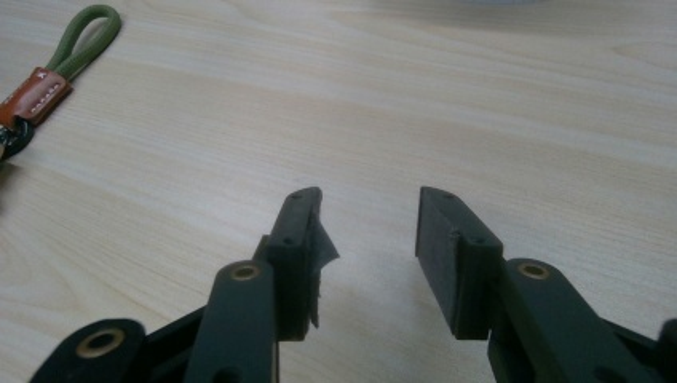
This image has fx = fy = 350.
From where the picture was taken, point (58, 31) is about 25.7 centimeters away.
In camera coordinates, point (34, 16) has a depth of 27.3 centimeters.
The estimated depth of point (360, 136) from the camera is 16.7 centimeters.
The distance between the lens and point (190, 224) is 16.0 centimeters.
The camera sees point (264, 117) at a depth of 18.3 centimeters.
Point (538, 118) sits 15.5 centimeters from the camera.
